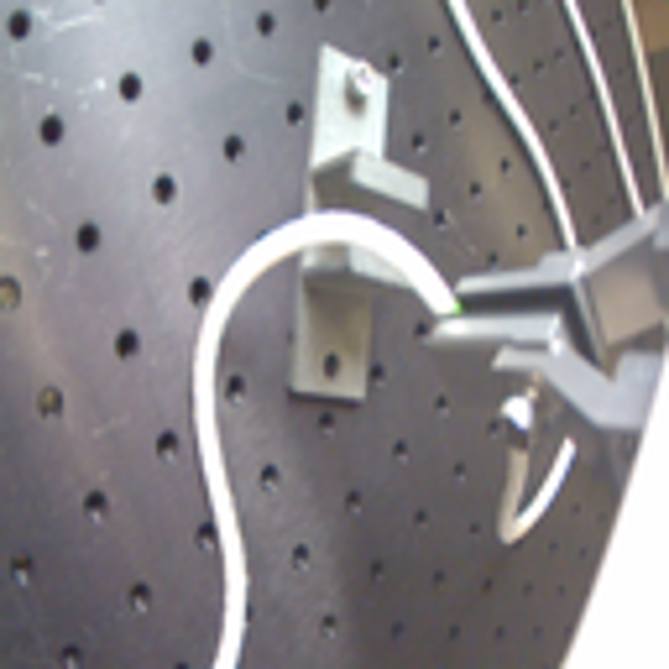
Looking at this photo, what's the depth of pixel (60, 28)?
roughly 127 mm
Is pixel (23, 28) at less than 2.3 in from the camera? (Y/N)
N
